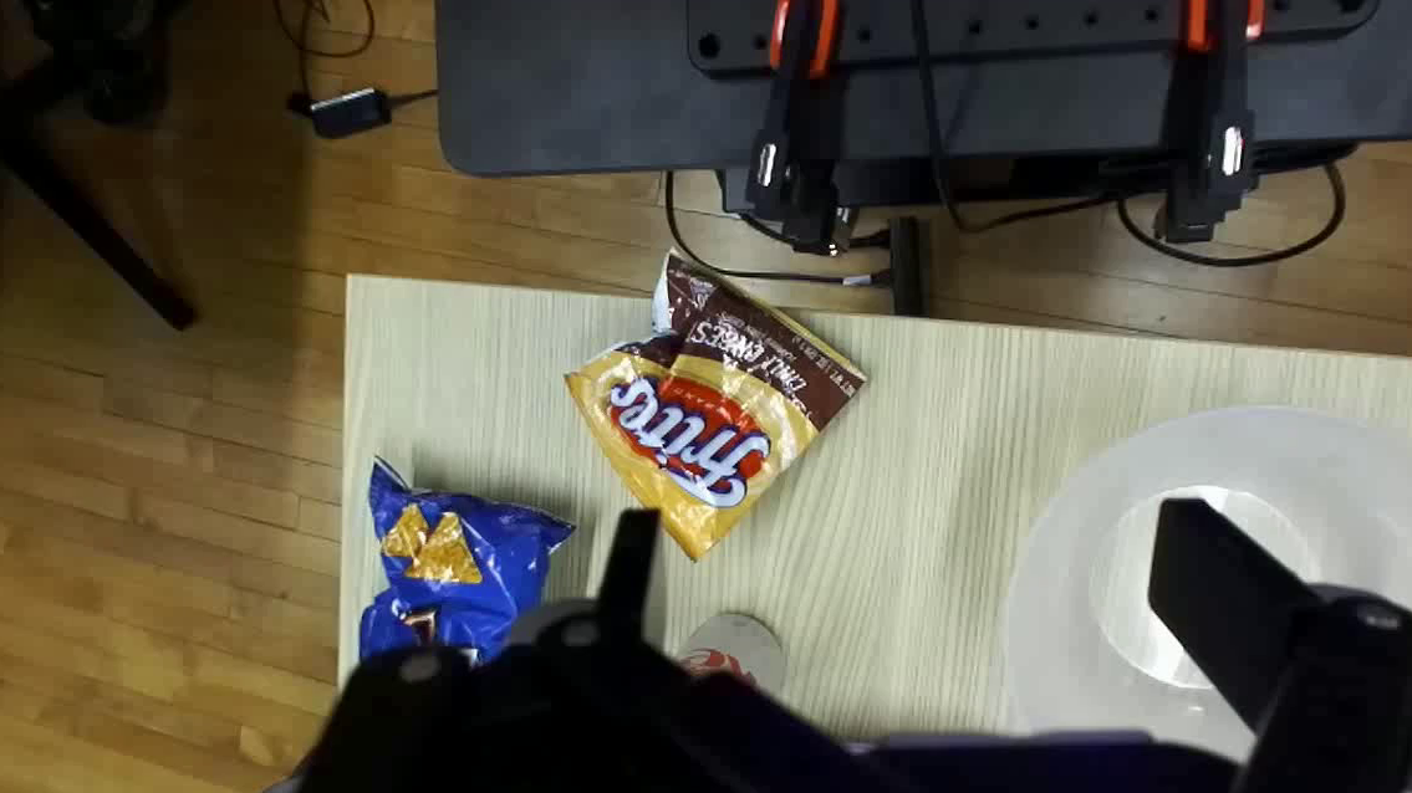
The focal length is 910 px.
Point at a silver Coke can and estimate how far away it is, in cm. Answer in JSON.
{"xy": [738, 648], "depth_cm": 47.0}
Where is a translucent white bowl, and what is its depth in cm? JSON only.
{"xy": [1055, 609], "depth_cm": 44.3}
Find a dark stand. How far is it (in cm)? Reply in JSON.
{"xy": [581, 86], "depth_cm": 47.8}
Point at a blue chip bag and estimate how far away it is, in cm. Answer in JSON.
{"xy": [455, 558], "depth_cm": 50.3}
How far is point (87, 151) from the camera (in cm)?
146.9
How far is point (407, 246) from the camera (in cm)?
134.3
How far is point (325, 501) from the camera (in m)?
1.426
